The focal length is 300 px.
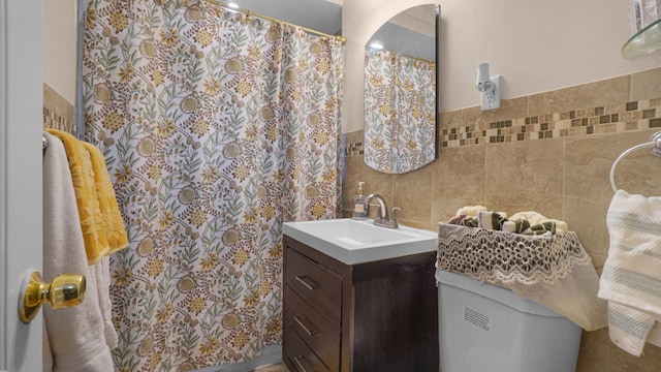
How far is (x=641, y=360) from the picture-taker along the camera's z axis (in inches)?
32.2

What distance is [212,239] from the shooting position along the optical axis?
1.74 meters

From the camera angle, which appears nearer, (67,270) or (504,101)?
(67,270)

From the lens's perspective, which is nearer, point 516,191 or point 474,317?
point 474,317

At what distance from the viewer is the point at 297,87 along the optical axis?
6.33 feet

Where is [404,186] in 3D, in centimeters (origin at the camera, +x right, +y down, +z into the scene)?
(40, 0, 162)

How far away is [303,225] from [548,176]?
1119mm

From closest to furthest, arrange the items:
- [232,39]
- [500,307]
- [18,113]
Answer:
[18,113]
[500,307]
[232,39]

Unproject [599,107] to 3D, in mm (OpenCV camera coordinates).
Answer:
(813, -236, 903)

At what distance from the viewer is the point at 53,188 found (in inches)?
26.0

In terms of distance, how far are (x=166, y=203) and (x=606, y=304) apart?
1875mm

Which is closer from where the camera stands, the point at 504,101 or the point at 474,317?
the point at 474,317

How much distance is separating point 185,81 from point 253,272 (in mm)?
1176

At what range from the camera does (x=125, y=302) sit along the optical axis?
1498 mm

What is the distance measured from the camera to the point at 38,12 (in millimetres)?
431

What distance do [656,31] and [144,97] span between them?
6.28 feet

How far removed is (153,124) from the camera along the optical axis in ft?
5.13

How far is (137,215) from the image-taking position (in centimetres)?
151

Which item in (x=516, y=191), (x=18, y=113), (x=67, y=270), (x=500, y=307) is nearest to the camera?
(x=18, y=113)

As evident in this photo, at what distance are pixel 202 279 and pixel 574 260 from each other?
1705 millimetres

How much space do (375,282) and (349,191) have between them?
1035mm

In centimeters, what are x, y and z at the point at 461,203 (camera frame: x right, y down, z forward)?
(57, 7, 130)

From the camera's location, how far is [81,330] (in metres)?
0.68
